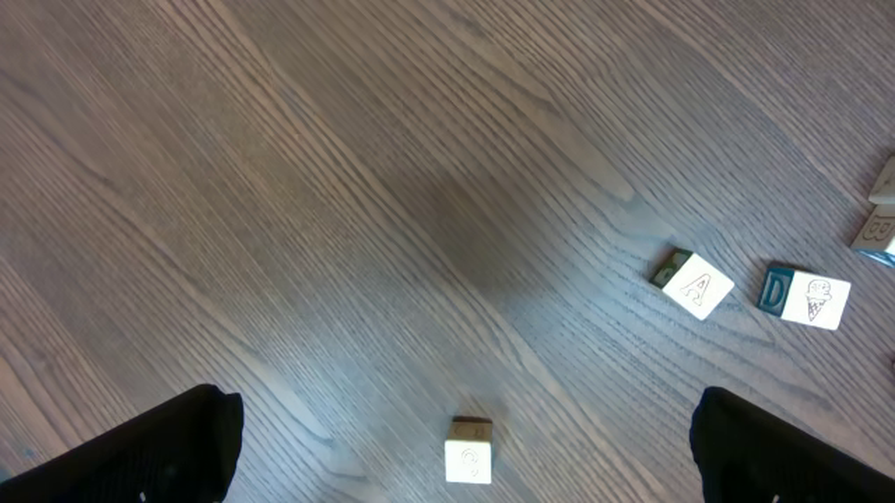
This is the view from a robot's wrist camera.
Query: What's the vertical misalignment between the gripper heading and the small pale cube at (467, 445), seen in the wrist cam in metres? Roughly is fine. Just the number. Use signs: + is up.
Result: -0.18
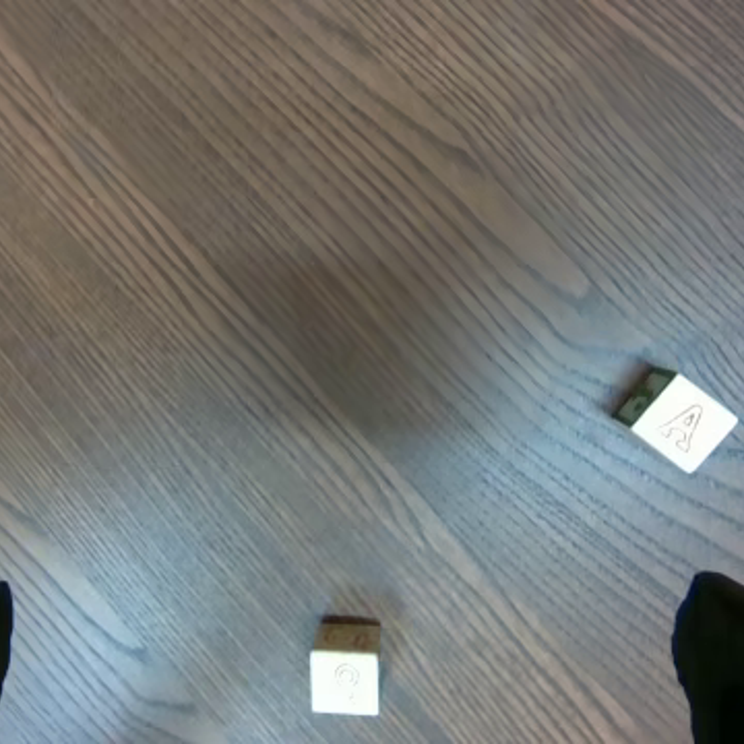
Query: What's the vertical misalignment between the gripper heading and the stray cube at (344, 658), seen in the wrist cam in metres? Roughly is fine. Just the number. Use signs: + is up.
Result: -0.18
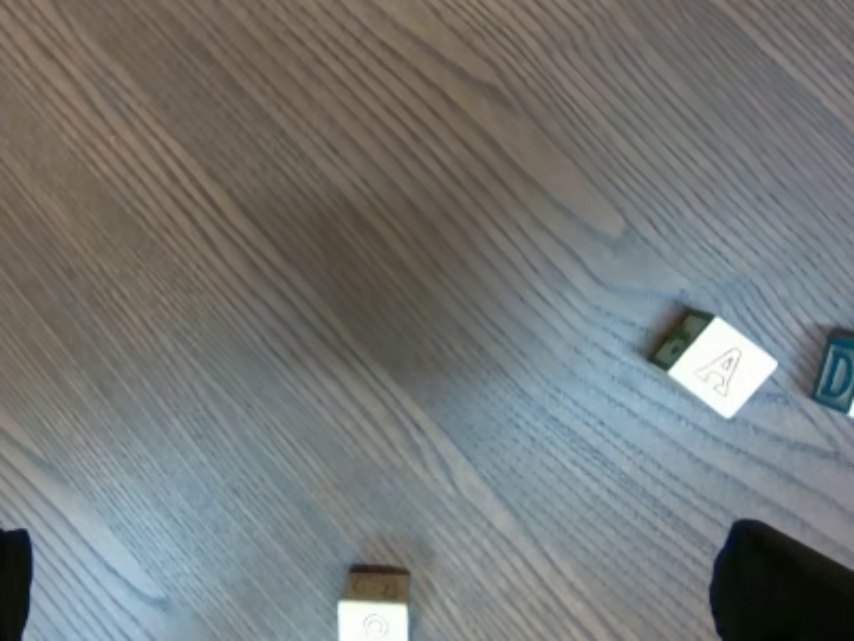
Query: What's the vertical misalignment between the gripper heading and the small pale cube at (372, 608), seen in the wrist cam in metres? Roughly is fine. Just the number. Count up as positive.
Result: -0.18
